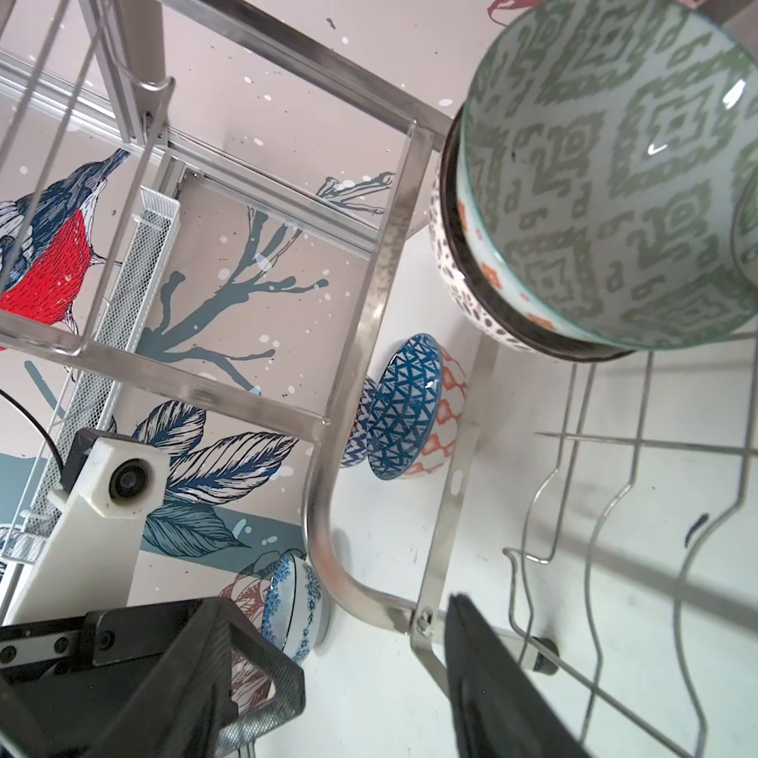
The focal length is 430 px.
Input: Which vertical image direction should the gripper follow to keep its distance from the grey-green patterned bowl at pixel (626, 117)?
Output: down
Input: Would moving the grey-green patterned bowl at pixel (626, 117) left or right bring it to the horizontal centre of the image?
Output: left
